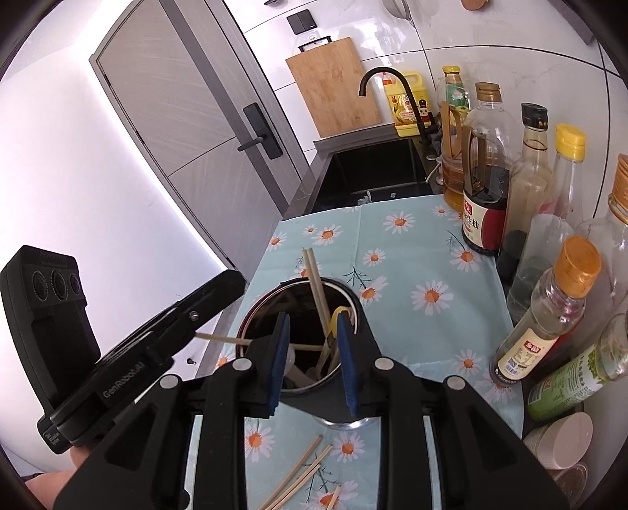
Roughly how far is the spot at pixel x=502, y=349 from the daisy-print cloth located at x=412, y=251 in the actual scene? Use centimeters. 23.8 cm
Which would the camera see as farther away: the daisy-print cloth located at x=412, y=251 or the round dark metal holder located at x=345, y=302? the daisy-print cloth
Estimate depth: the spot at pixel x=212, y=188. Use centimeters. 125.3 cm
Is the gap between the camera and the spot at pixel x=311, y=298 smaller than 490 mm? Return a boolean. true
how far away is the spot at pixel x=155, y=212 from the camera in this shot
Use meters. 1.265 m
